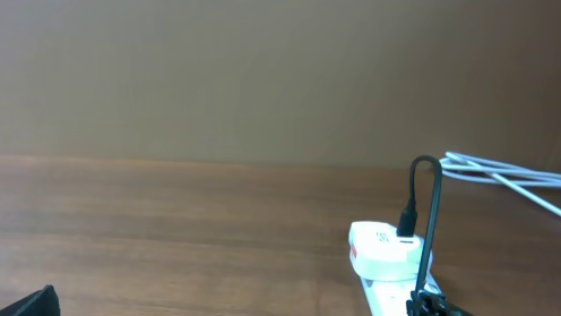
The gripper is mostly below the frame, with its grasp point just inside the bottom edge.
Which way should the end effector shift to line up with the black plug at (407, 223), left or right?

right

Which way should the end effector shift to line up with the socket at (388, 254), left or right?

right

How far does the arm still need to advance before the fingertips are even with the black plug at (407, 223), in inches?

8.9 inches

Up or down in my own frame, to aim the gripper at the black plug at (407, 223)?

down

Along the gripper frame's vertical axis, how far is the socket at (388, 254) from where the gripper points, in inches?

5.3 inches down

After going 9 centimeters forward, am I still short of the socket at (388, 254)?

yes

